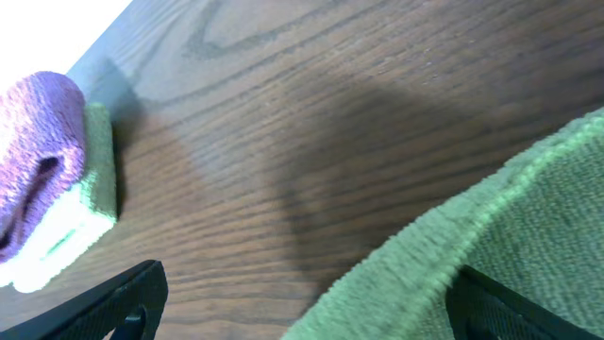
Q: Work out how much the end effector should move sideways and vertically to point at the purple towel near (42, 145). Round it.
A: In its own frame, the gripper should go toward the purple towel near (42, 145) by 15 centimetres to the left and 1 centimetre up.
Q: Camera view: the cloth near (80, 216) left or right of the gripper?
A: The side of the gripper that the cloth near (80, 216) is on is the left.
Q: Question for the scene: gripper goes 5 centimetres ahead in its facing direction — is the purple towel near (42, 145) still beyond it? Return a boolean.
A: True
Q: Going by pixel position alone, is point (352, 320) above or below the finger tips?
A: Point (352, 320) appears below the finger tips in the 2D image.
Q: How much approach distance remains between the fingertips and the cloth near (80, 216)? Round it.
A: Counting only the direction the gripper points, the cloth near (80, 216) is ahead of the jaw tips by 10 centimetres.
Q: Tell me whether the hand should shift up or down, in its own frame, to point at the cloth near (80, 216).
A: To aim directly at the cloth near (80, 216), the end effector must shift, in its own frame, down.
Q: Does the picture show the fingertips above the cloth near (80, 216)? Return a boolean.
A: False.
